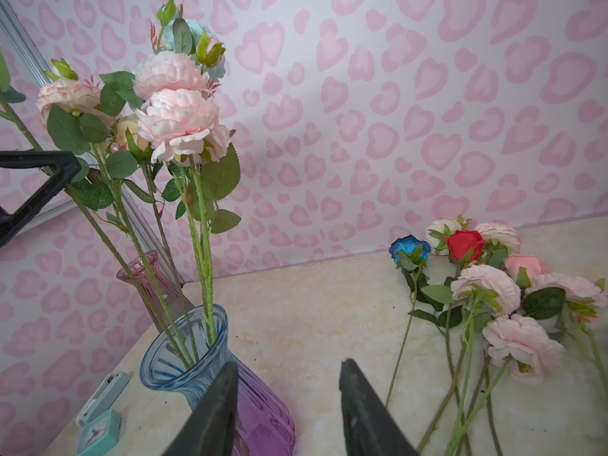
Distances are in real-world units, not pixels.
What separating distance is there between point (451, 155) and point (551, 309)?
0.31 metres

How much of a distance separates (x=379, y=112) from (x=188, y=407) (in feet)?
2.17

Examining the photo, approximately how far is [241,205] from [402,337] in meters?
0.51

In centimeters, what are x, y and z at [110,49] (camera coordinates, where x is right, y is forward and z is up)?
(-48.8, 60.9, 41.8)

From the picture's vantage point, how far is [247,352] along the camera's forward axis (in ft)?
1.72

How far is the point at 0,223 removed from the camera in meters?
0.16

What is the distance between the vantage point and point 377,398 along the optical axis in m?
0.07

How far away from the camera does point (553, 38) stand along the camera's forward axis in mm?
442

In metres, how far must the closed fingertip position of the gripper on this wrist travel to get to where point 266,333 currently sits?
0.49

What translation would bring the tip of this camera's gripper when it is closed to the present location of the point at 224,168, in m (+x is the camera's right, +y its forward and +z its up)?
(-0.083, 0.188, 0.114)

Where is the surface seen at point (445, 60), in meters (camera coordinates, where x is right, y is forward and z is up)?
(0.256, 0.485, 0.285)

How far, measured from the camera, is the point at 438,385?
36.1cm

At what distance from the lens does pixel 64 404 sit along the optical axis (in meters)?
0.59

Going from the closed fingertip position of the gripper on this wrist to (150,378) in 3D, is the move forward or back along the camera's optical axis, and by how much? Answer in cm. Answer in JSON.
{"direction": "forward", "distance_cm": 15.3}

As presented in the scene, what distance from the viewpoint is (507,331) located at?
33.4 centimetres

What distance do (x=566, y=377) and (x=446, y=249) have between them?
26.1 centimetres

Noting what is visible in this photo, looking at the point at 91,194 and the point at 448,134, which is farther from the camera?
the point at 448,134

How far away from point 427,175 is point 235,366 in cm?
59.3

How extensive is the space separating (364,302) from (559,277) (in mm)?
284

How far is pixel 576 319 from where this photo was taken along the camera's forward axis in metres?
0.35

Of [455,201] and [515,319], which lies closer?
[515,319]

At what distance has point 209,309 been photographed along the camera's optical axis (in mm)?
286

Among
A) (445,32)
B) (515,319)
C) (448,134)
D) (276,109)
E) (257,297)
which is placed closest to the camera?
(515,319)

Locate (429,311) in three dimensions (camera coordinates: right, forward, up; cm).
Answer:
(21.8, 46.2, -13.8)

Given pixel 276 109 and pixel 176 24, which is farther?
pixel 276 109

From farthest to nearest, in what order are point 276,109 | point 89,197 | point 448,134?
point 276,109, point 448,134, point 89,197

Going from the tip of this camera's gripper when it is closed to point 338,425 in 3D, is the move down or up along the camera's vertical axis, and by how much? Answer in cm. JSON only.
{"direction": "down", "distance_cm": 20.7}
